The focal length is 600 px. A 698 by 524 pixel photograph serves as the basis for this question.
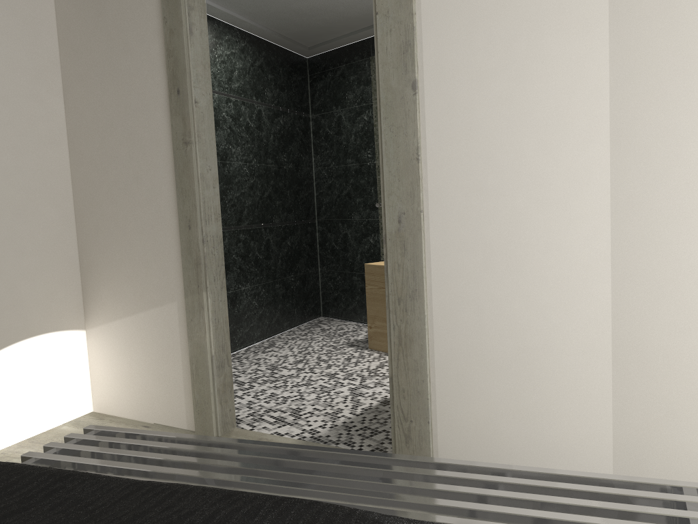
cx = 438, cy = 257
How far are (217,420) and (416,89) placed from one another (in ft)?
6.82

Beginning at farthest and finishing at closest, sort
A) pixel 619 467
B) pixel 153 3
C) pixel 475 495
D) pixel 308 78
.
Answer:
pixel 308 78 → pixel 153 3 → pixel 619 467 → pixel 475 495

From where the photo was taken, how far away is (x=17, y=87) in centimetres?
328

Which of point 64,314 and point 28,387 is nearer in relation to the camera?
point 28,387

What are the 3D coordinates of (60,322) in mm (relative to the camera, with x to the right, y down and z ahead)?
(-2239, 384, 3527)

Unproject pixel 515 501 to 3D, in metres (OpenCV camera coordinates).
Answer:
(0.18, 0.56, 1.36)

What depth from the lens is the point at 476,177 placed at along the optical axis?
8.06 ft

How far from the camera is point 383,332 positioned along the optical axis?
4.93m

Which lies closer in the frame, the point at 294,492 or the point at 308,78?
the point at 294,492

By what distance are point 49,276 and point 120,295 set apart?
0.40 m

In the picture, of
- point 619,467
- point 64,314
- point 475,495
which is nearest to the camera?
point 475,495

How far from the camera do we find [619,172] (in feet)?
7.51

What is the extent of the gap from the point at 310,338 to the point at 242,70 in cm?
248

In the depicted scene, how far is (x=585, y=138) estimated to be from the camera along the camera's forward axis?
232cm

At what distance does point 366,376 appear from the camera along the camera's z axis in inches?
168

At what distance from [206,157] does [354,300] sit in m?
3.22

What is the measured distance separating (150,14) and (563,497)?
124 inches

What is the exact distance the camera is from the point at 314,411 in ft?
11.8

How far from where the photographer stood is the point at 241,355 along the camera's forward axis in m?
5.01

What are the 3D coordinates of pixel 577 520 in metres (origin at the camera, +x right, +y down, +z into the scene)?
(0.29, 0.55, 1.26)

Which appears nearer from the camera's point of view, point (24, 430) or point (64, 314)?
point (24, 430)

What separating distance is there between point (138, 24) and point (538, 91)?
7.43 ft

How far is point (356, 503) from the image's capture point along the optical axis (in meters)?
1.40
